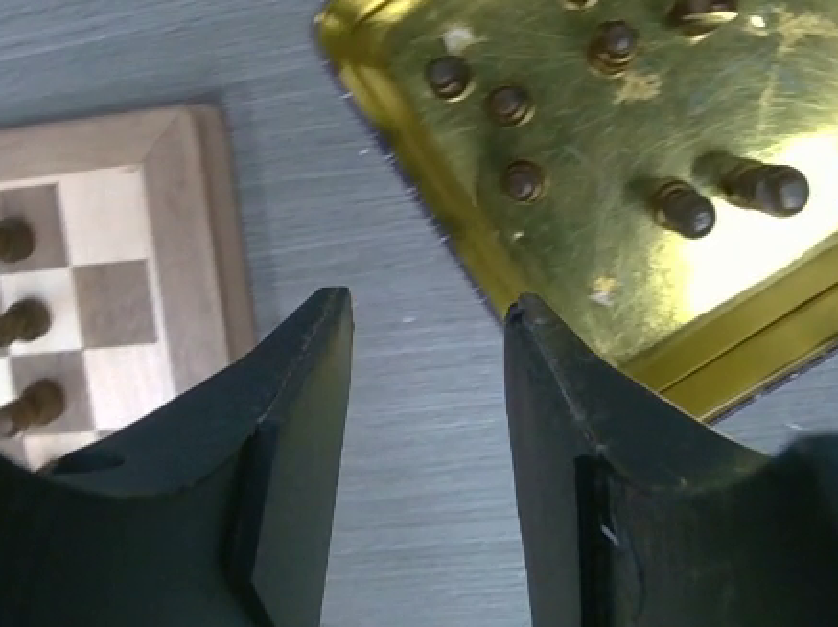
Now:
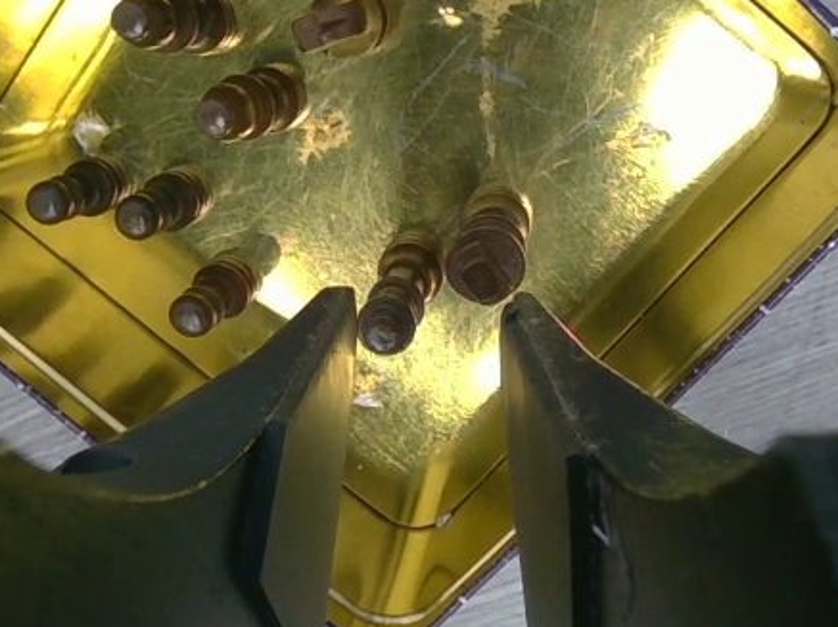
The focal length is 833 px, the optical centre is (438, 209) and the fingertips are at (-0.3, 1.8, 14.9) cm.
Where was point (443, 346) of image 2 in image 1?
[676, 269]
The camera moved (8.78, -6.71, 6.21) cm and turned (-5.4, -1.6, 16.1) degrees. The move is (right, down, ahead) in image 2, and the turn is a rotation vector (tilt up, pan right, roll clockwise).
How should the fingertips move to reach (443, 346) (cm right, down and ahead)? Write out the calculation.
In image 1: (676, 269)
Lens distortion: small
With the camera's turn undone = (676, 269) rotated by (5.4, 1.6, -16.1) degrees = (698, 119)
Shift in x = 698 - 443 = 255 px
Pixels from centre = 698 - 438 = 260 px
Depth = (focal length * move right - pixels from centre * move ahead) / shift = (833 * 8.78 - 260 * 6.21) / 255 = (7313.74 - 1614.6) / 255 = 5699.14 / 255 = 22.3 cm
Right of the camera = (x - centre x) * depth / focal length = (443 - 438) * 22.3 / 833 = 0.1 cm
Down from the camera = (y - centre y) * depth / focal length = (346 - 209) * 22.3 / 833 = 3.7 cm
From the fingertips = (right, down, depth) - fingertips = (0.1, 3.7, 22.3) - (-0.3, 1.8, 14.9) = (0.4, 1.9, 7.4) cm
Would the fingertips close on that exact spot? no
